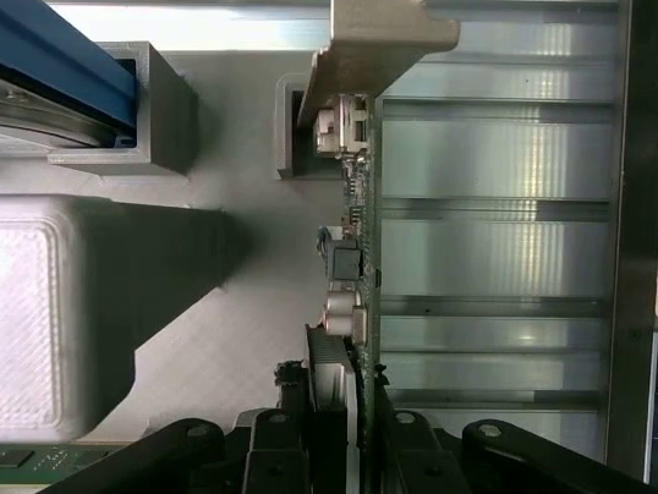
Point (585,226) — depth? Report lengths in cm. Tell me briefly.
From the lens, point (585,226) is about 19.8 cm away.
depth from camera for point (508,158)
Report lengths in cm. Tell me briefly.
The z-distance from the camera to point (508,158) is 19.6 cm.
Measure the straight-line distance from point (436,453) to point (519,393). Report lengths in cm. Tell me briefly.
Taking depth into account, point (436,453) and point (519,393) are 12.7 cm apart.
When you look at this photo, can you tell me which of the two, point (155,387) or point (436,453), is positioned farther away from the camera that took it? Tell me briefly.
Seen from the camera, of point (155,387) and point (436,453) the further one is point (155,387).
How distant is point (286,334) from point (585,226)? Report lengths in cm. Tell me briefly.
Point (585,226) and point (286,334) are 12.8 cm apart.
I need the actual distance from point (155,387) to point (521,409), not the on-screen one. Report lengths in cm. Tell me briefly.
The direct distance between point (155,387) and point (521,409) works out to 15.1 cm.
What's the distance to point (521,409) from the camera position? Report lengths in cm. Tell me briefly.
From where the picture was taken, point (521,409) is about 20.4 cm away.
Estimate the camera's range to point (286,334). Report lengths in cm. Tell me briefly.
Point (286,334) is at a depth of 19.4 cm.
